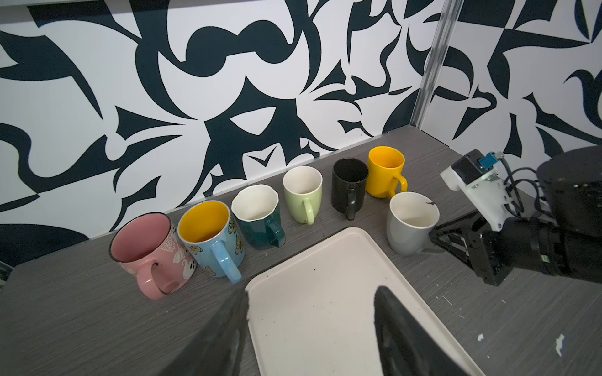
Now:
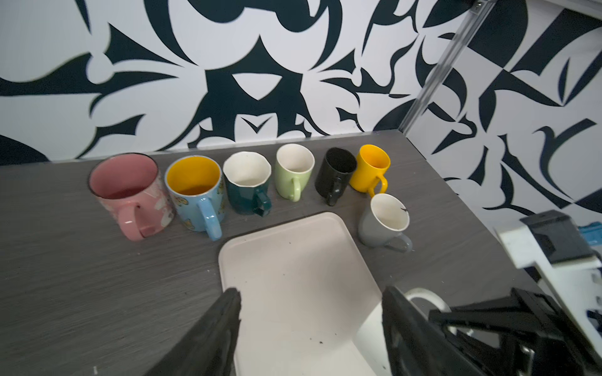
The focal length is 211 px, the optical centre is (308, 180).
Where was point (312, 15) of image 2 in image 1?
[290, 42]
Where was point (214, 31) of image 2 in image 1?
[204, 84]
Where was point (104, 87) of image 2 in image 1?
[122, 161]
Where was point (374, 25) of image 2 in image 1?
[353, 32]
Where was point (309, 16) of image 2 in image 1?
[287, 44]
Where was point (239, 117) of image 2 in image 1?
[245, 156]
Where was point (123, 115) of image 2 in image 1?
[142, 181]
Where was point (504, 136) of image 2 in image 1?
[530, 96]
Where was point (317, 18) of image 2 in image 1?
[295, 44]
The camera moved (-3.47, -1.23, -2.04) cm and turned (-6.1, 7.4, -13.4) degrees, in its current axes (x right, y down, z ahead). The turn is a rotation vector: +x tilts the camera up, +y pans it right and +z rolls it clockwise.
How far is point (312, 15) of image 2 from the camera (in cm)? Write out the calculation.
Same point in image 1: (290, 42)
Lens distortion: small, but non-square pixels can throw off triangulation
Estimated depth ~ 45.9 cm
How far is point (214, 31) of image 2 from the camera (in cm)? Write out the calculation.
Same point in image 1: (204, 84)
Lens distortion: small, but non-square pixels can throw off triangulation
Estimated depth ~ 41.2 cm
